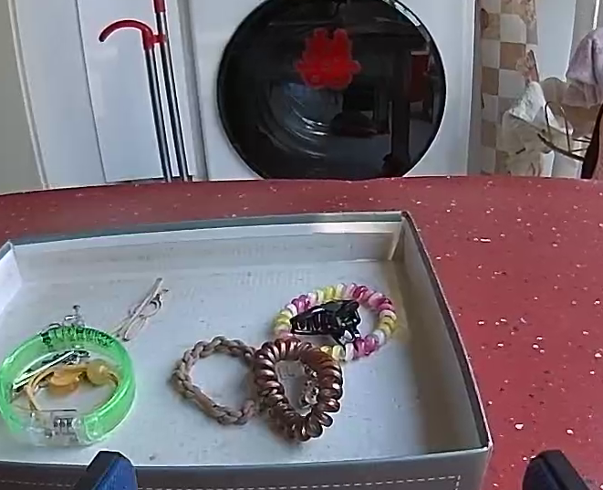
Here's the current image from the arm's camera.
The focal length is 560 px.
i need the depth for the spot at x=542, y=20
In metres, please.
1.204 m
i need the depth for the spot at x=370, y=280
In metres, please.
0.360 m
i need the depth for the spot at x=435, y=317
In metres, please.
0.283 m
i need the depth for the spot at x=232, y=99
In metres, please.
1.227 m
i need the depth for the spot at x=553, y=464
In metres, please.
0.092 m
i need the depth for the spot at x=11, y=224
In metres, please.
0.503 m
